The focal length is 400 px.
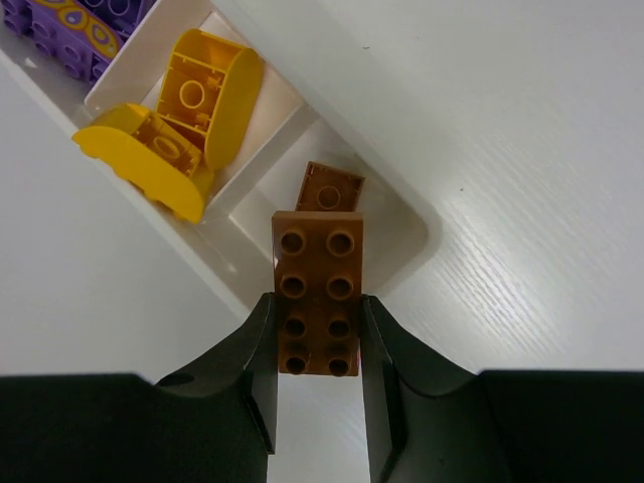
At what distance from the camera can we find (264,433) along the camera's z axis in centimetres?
7.7

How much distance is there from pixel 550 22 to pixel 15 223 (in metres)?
0.353

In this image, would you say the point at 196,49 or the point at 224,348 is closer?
the point at 224,348

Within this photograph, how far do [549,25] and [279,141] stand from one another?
15.1 cm

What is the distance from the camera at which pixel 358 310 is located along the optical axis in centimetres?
13.7

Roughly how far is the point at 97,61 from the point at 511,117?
22.6 centimetres

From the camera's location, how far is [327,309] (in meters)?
0.136

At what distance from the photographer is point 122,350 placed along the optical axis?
27.2cm

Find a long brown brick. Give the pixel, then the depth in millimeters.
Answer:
(317, 262), 132 millimeters

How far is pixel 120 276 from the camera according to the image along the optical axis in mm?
264

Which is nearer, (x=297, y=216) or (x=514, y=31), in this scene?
(x=297, y=216)

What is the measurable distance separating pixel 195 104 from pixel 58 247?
0.158 m

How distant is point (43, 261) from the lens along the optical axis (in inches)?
10.71

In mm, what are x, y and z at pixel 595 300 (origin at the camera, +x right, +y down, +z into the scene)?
(146, 30, 216)

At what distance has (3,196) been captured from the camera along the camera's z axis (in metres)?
0.270

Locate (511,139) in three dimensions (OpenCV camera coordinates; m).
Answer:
(0.098, -0.058, 0.212)

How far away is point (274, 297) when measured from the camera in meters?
0.136
